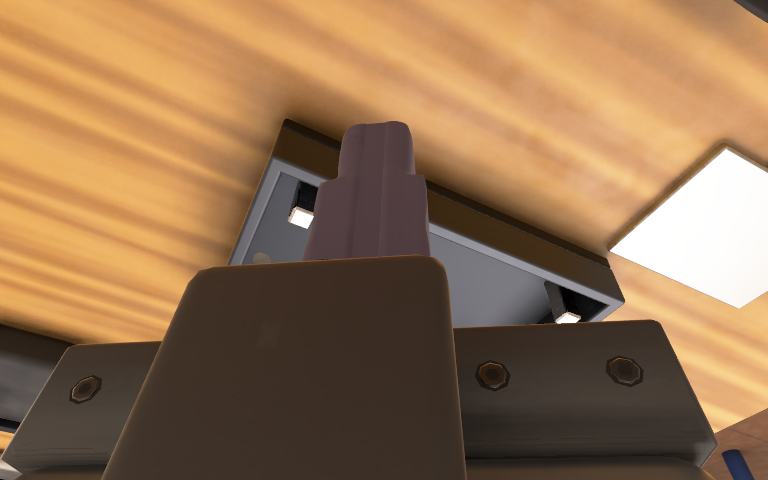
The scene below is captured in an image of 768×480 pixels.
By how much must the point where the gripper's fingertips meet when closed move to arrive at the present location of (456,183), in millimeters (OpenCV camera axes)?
(42, -7, 123)

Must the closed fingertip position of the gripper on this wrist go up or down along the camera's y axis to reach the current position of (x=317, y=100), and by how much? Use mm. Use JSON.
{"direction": "up", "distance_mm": 46}

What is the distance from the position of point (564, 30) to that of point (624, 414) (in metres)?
0.204

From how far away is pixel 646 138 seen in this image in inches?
10.10

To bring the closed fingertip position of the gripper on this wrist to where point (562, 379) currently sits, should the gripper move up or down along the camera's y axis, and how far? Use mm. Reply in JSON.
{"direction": "down", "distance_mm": 44}

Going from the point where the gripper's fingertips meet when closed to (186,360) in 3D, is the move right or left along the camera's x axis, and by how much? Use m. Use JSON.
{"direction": "left", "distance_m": 0.019}

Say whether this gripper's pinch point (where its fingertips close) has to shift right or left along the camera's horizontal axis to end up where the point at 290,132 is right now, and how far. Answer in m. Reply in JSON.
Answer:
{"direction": "left", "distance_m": 0.046}

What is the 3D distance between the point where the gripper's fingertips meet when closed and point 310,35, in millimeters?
104

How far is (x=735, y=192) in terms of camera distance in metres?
0.271

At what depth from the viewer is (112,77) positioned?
9.54 inches

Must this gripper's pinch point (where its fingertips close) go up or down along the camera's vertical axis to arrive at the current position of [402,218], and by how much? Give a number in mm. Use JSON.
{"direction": "down", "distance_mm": 21}

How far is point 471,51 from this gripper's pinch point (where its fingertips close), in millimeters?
105

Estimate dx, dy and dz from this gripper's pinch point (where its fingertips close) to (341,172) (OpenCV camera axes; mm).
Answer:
(-11, 7, -27)

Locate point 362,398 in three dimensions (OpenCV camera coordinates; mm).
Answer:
(-2, 14, 44)

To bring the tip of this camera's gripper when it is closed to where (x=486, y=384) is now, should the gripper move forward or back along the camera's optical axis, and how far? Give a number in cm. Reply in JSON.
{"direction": "back", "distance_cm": 8.9}

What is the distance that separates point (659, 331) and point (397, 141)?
8.5 centimetres

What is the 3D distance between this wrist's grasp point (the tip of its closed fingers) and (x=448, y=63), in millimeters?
101

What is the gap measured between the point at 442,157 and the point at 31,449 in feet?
0.751

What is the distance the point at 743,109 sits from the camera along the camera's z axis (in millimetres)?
244

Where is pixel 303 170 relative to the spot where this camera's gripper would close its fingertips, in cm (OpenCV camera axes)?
(-3.8, -0.8, 7.5)
